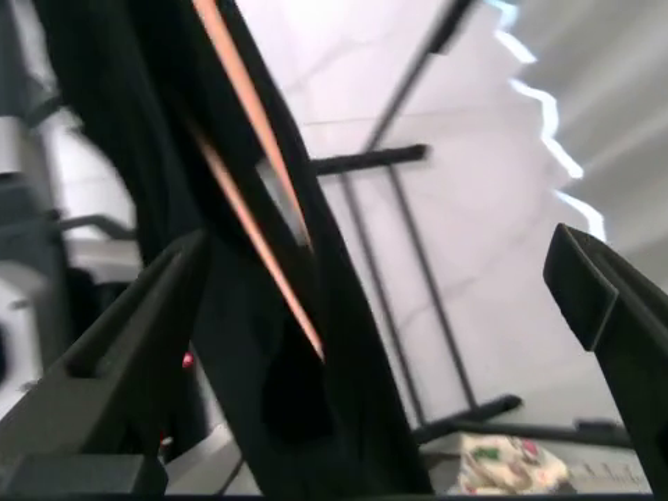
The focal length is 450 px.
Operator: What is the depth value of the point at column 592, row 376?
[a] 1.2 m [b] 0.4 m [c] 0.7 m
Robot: [a] 1.2 m
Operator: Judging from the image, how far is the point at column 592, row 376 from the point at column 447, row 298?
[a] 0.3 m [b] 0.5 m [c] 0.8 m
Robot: [b] 0.5 m
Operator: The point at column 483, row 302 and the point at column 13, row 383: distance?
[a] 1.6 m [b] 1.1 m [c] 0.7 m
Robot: [b] 1.1 m
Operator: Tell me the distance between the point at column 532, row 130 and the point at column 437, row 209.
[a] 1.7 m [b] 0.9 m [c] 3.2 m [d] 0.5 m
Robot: [d] 0.5 m
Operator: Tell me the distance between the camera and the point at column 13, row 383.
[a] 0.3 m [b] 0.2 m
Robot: [a] 0.3 m
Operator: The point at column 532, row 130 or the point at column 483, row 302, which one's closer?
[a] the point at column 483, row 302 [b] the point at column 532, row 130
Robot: [a] the point at column 483, row 302
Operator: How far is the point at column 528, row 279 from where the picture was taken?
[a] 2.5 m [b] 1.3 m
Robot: [b] 1.3 m
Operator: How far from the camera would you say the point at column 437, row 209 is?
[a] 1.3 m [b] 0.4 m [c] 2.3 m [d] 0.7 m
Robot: [a] 1.3 m
